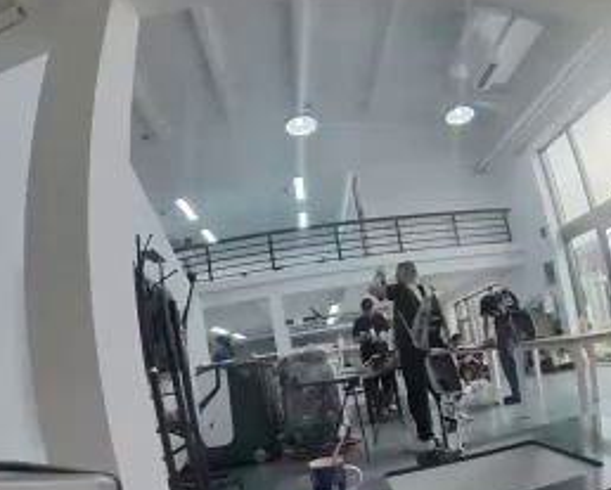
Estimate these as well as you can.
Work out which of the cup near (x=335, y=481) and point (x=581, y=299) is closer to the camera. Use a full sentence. Measured from the camera, the closer of the cup near (x=335, y=481) and point (x=581, y=299) is the cup near (x=335, y=481).
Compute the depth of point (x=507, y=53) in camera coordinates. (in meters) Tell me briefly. The distance from the camera to point (x=507, y=53) is 4.393 m.
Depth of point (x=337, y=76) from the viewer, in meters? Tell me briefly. Point (x=337, y=76) lies at roughly 4.997 m from the camera.
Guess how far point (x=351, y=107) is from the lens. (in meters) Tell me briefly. The distance from the camera to point (x=351, y=107) is 5.525 m.
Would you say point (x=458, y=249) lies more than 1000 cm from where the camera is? No
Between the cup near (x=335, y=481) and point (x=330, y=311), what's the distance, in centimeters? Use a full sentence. The segment joining the cup near (x=335, y=481) and point (x=330, y=311) has a length of 473.3 cm.
